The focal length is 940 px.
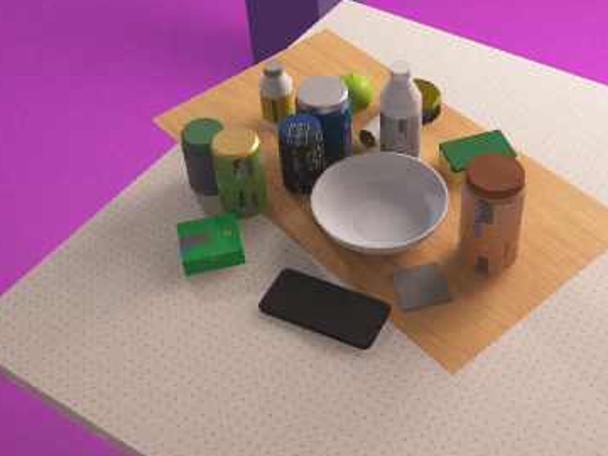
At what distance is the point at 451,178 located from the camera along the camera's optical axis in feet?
4.447

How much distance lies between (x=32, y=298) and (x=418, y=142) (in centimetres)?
57.2

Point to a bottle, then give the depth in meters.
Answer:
[276,93], 1.410 meters

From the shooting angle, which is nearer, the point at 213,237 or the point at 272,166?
the point at 213,237

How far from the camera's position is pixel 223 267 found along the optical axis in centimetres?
127.3

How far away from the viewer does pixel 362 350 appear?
1163 mm

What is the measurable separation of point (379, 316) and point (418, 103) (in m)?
0.315

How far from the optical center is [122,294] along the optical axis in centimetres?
125.6

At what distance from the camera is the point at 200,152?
51.61 inches

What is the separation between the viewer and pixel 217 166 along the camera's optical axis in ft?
4.177

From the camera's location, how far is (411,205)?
1321 millimetres

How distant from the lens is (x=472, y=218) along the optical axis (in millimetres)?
1168

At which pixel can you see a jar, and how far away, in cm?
[200,154], 131.1 cm

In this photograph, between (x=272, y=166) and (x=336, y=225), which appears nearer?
(x=336, y=225)

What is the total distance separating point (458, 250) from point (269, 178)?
314 mm

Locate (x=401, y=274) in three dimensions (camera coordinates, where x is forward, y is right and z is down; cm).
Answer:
(123.5, 12.9, 6.1)

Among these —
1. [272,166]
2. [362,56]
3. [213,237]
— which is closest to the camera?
[213,237]

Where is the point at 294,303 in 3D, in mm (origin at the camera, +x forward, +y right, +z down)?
(1212, -12, 97)

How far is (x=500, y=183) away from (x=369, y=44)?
56.0cm

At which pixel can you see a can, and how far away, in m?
(238, 171), 1.264 m
